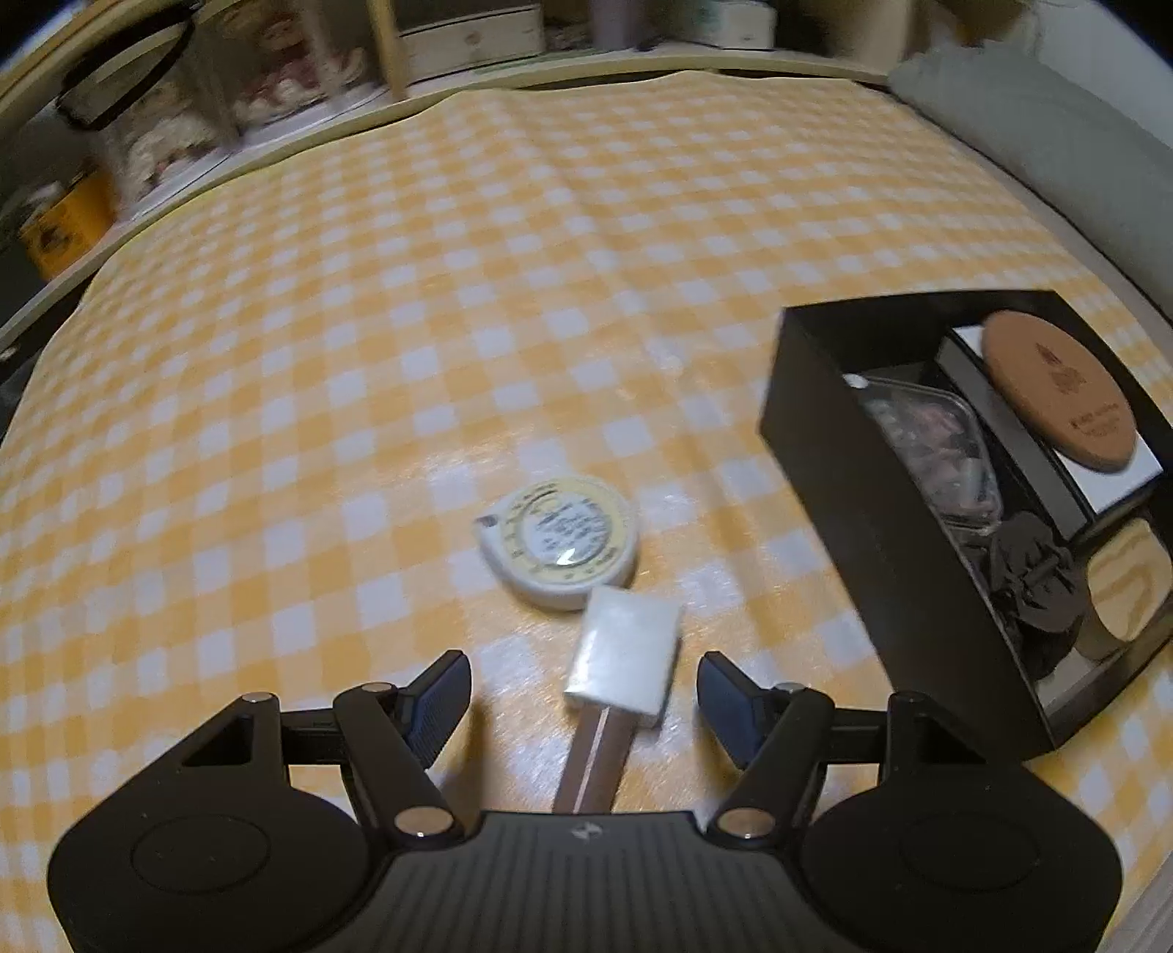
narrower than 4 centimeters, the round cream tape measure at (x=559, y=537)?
nope
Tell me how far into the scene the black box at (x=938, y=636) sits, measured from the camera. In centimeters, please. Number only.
14
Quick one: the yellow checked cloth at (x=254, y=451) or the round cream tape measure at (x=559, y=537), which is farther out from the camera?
yellow checked cloth
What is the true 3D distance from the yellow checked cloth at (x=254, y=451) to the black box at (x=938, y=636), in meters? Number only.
0.30
